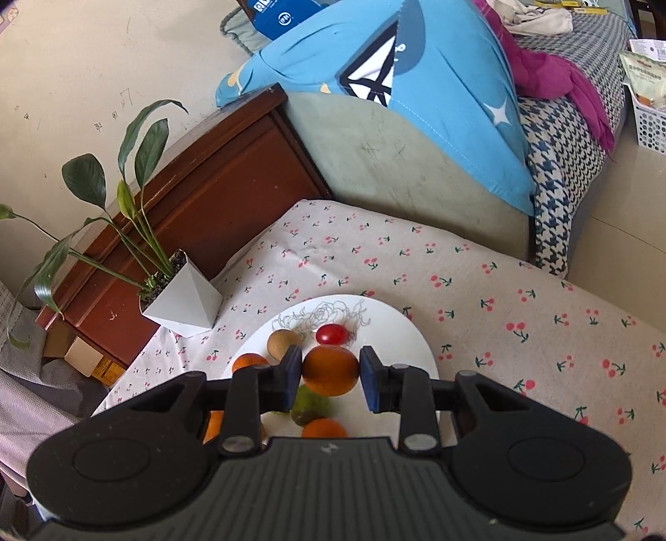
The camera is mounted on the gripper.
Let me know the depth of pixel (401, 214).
15.5 in
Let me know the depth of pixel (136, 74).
20.8 in
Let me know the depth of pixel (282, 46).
11.7 in
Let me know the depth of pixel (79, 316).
13.6 in
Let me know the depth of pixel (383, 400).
3.8 in
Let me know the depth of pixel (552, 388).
5.8 in
